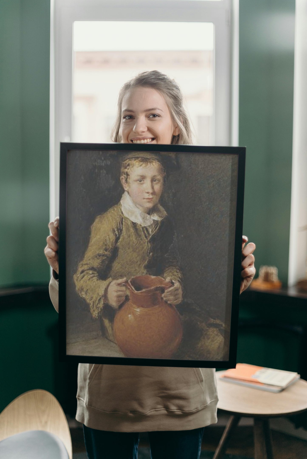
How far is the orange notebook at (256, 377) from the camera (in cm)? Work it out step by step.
Opposite edges: (227, 369), (291, 380)
Actual size: about 27.5 cm
Apparent size = sqrt((291 - 227)^2 + (380 - 369)^2) = 65 px
Focal length: about 420 px
Distance from the camera = focal length * actual size / apparent size = 420 * 27.5 / 65 = 177.7 cm
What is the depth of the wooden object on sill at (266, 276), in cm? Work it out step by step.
Opposite edges: (250, 284), (281, 284)
Actual size: about 17.6 cm
Apparent size = 281 - 250 = 31 px
Distance from the camera = focal length * actual size / apparent size = 420 * 17.6 / 31 = 238.5 cm
